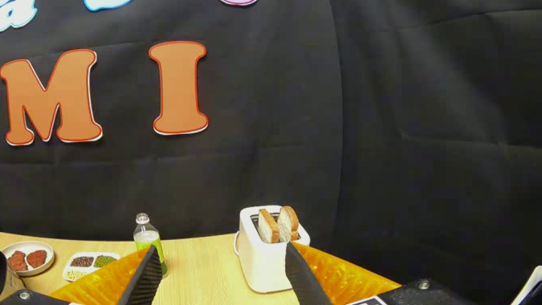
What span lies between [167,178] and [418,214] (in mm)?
757

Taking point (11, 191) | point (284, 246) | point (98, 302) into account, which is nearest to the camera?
point (98, 302)

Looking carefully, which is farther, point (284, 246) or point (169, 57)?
point (169, 57)

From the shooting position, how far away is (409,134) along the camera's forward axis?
0.665 meters

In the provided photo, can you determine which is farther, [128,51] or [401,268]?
[401,268]

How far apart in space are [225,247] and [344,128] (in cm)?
58.6

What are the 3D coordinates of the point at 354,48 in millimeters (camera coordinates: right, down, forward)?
(303, -388, 779)

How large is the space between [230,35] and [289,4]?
26.2 cm

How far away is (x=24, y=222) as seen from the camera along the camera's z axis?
1.824 ft

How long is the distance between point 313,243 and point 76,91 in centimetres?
102.3

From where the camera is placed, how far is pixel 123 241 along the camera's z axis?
2.304ft

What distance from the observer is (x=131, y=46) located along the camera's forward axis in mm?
581

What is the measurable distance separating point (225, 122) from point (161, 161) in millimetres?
230

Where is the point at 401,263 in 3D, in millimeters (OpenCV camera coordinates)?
(434, 397, 667)

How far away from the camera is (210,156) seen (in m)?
0.746

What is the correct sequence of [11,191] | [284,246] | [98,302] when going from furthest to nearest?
[11,191] > [284,246] > [98,302]

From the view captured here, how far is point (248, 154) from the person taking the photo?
2.576ft

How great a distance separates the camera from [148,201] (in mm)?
708

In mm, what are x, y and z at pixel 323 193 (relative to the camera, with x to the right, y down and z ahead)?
(194, 167, 916)

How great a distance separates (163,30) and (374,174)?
0.811 m

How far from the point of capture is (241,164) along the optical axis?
0.784 meters

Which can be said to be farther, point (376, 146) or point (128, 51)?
point (376, 146)

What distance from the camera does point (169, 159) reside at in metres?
0.704
